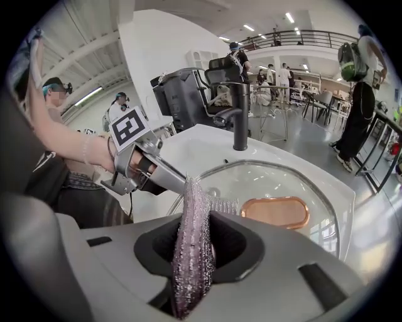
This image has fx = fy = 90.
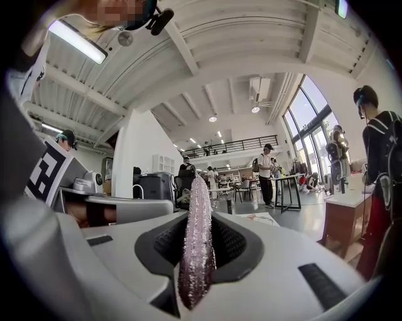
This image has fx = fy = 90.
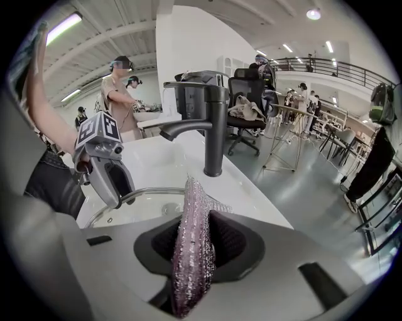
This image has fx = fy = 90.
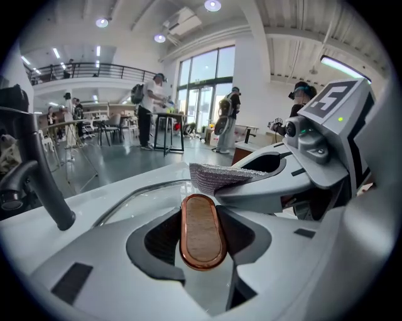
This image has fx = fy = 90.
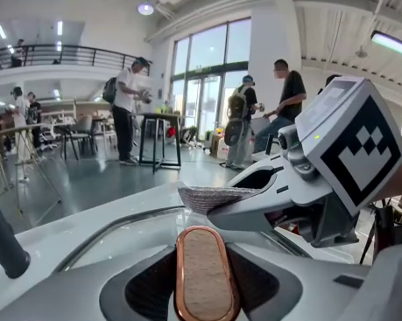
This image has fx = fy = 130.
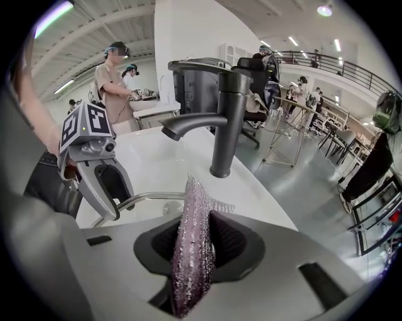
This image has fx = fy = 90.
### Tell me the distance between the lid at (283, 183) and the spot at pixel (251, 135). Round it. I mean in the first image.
approx 51 inches

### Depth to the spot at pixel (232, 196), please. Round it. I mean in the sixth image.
Looks like 6 inches.

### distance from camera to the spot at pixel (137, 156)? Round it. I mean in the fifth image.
It's about 84 inches away.

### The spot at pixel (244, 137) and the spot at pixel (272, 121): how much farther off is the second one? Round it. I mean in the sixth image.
by 31 inches

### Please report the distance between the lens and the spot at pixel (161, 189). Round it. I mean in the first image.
8 inches, roughly.

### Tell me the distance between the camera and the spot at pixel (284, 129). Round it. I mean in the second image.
Around 173 inches.

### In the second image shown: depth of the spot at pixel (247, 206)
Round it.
About 96 inches from the camera.

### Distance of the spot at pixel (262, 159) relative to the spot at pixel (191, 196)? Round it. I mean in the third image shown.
51 inches

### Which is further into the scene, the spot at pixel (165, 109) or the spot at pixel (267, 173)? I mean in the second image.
It would be the spot at pixel (165, 109).

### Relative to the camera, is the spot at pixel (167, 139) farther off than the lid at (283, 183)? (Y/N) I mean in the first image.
Y

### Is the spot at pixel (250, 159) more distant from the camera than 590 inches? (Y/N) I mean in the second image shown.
N

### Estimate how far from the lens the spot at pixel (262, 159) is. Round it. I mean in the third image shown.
Estimated at 44 inches.

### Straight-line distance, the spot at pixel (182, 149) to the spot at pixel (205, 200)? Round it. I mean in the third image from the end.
About 75 inches apart.

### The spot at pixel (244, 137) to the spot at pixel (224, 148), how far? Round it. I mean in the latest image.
Roughly 54 inches in a straight line.

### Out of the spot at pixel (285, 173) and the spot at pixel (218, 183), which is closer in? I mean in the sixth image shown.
Closer: the spot at pixel (218, 183)

